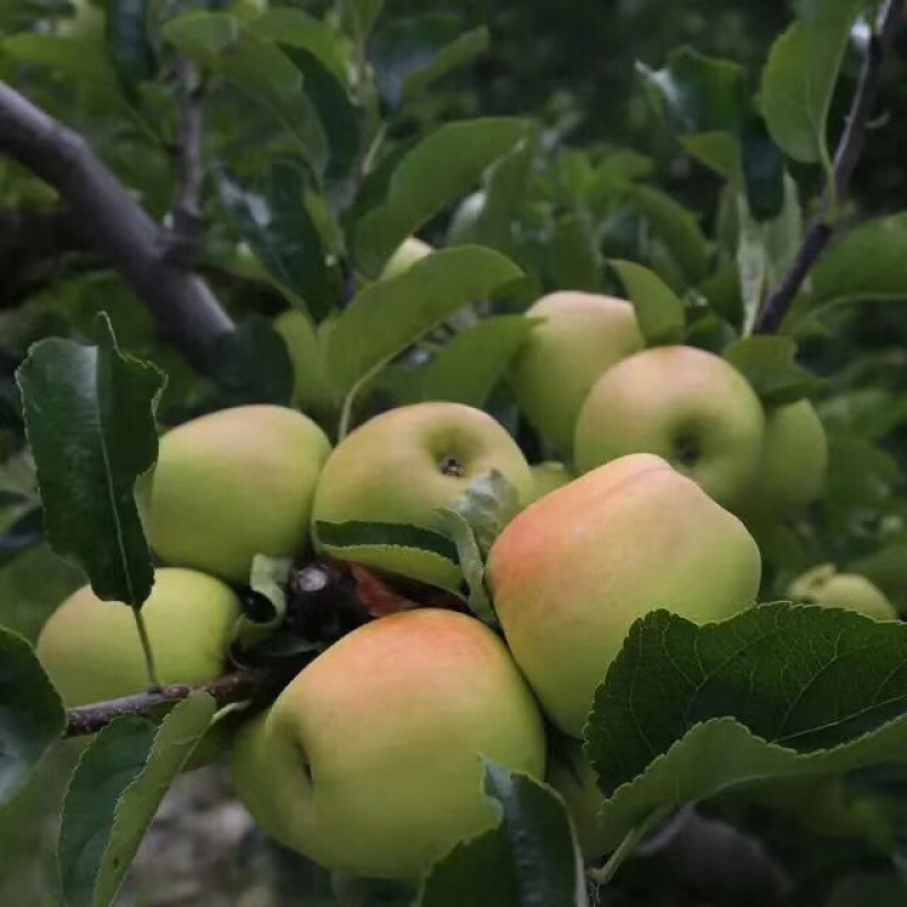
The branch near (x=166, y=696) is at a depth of fifty-one centimetres.
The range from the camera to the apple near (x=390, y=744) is forty-eight centimetres.
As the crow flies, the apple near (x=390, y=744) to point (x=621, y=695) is six centimetres.
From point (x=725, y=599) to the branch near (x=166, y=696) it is fourteen centimetres.
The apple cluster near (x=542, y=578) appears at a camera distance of forty-nine centimetres.
